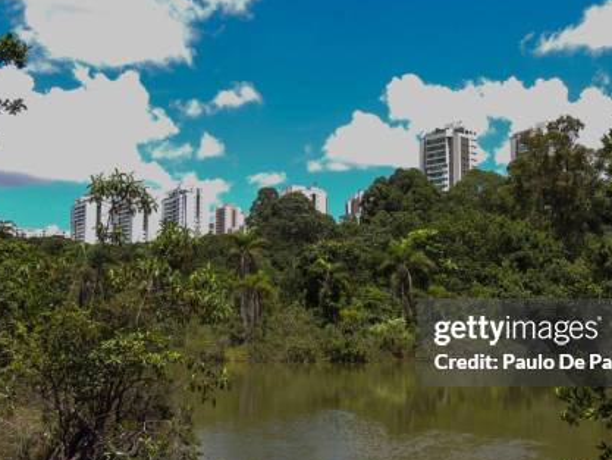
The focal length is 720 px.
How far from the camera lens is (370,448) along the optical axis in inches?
662

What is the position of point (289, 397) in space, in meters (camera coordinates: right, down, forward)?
(-0.57, 5.94, 25.69)

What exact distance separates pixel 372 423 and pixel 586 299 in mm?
6929

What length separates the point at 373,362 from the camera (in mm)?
36076

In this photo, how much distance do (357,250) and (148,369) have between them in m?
32.0

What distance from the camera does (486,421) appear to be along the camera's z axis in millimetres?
20287

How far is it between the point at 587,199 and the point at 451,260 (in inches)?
327

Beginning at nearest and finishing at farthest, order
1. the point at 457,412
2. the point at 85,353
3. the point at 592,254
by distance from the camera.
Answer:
1. the point at 85,353
2. the point at 457,412
3. the point at 592,254

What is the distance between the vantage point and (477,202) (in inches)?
2162

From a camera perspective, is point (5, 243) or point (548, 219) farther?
point (548, 219)

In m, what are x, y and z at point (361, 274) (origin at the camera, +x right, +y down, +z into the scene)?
(3.26, 2.57, 42.02)

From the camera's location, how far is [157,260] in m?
11.1

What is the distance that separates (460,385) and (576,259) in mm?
13549

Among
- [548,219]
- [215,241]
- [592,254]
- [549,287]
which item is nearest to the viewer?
[592,254]

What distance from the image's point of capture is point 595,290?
60.9 feet

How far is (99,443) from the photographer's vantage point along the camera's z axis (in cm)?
1064

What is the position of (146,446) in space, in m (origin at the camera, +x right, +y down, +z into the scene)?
(-2.27, 3.07, 10.38)

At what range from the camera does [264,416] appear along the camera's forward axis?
21.6 metres

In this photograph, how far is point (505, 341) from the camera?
116 ft

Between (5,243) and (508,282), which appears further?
(508,282)

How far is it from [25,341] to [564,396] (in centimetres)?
732

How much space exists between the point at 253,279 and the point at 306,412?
14893mm

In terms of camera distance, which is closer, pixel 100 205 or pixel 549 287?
pixel 100 205
